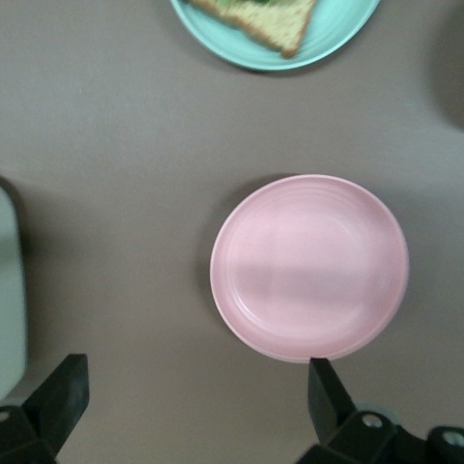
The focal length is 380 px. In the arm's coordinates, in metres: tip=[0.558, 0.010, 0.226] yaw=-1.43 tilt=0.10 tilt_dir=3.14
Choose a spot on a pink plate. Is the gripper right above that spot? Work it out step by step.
Pink plate: at (310, 256)
Going straight down, the gripper lands at: (215, 257)
Error right in the picture ≈ 0.101 m
Error up in the picture ≈ -0.005 m
Picture right, in the arm's axes = (cos(yaw), sin(yaw)) = (cos(-1.43), sin(-1.43)) = (0.140, -0.990)
Picture up, in the arm's axes = (-sin(yaw), cos(yaw)) = (0.990, 0.140)
Move = error right × picture right + error up × picture up = 0.101 × (0.140, -0.990) + (-0.005) × (0.990, 0.140) = (0.009, -0.101) m
Target = tip + move = (0.558, 0.010) + (0.009, -0.101) = (0.567, -0.091) m
Length of the move = √(0.009² + (-0.101)²) = 0.101 m
Lined up (within 0.02 m)? 0.101 ≥ 0.02, so no
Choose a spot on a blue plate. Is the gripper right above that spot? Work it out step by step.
Blue plate: at (336, 21)
Going straight down, the gripper lands at: (215, 257)
Error right in the picture ≈ 0.118 m
Error up in the picture ≈ 0.221 m
Picture right, in the arm's axes = (cos(yaw), sin(yaw)) = (cos(-1.43), sin(-1.43)) = (0.140, -0.990)
Picture up, in the arm's axes = (-sin(yaw), cos(yaw)) = (0.990, 0.140)
Move = error right × picture right + error up × picture up = 0.118 × (0.140, -0.990) + 0.221 × (0.990, 0.140) = (0.235, -0.086) m
Target = tip + move = (0.558, 0.010) + (0.235, -0.086) = (0.793, -0.076) m
Length of the move = √(0.235² + (-0.086)²) = 0.250 m
Lined up (within 0.02 m)? 0.250 ≥ 0.02, so no
